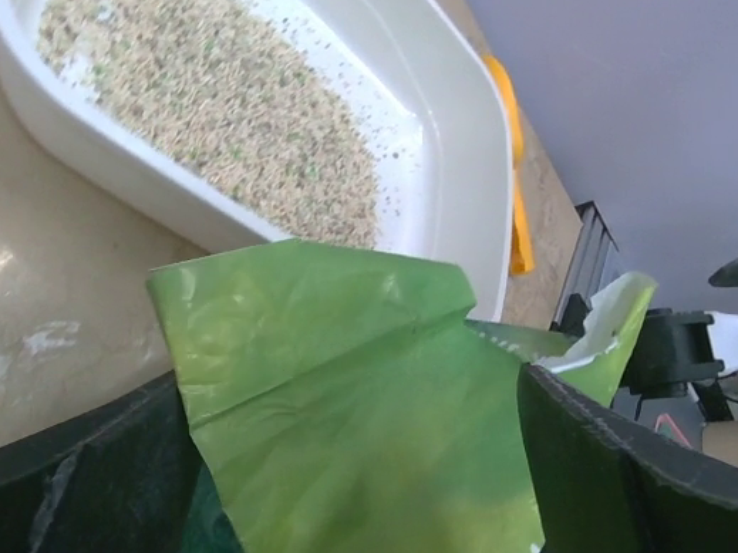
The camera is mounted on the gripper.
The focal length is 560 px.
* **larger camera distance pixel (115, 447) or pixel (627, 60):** Pixel (627, 60)
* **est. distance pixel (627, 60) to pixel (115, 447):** 29.1 in
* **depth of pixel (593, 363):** 8.8 in
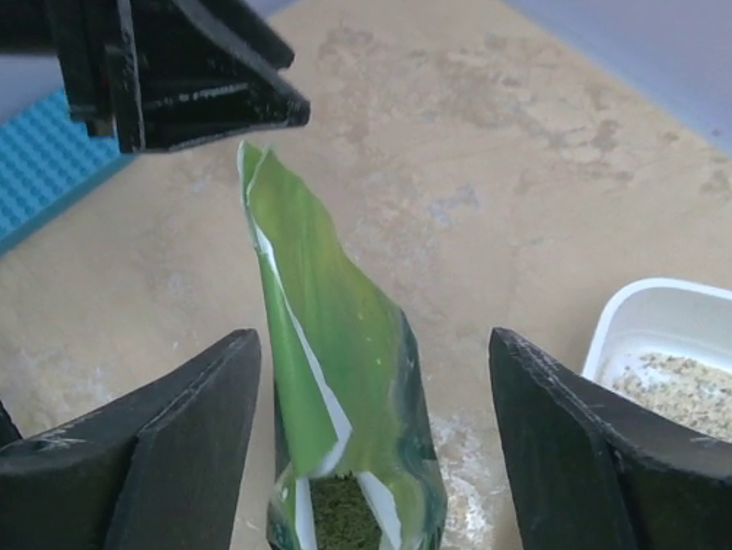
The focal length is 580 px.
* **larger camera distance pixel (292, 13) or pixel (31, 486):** Pixel (292, 13)
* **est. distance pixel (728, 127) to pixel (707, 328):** 10.6 in
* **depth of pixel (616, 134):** 24.2 in
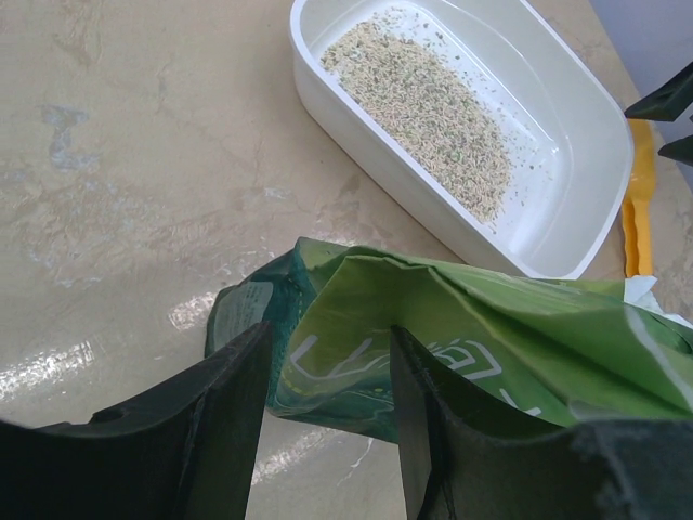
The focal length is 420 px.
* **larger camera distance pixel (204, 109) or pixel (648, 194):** Pixel (648, 194)
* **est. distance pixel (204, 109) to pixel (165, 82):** 1.5 in
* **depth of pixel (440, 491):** 2.8 in
